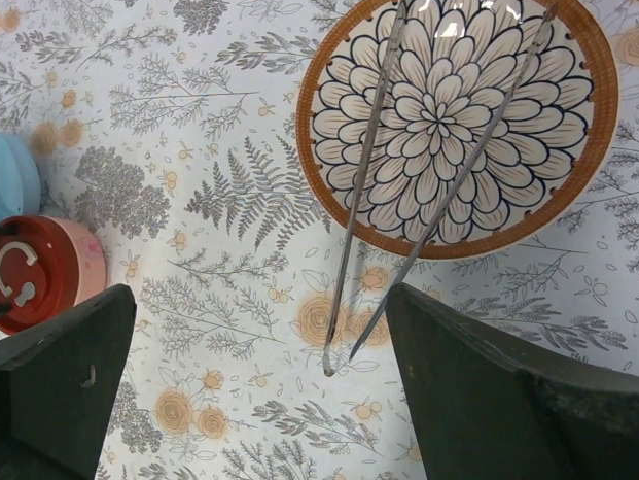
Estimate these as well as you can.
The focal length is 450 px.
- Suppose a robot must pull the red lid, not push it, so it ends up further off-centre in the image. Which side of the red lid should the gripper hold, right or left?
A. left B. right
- A. left
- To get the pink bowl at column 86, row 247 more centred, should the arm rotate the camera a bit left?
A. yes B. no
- A. yes
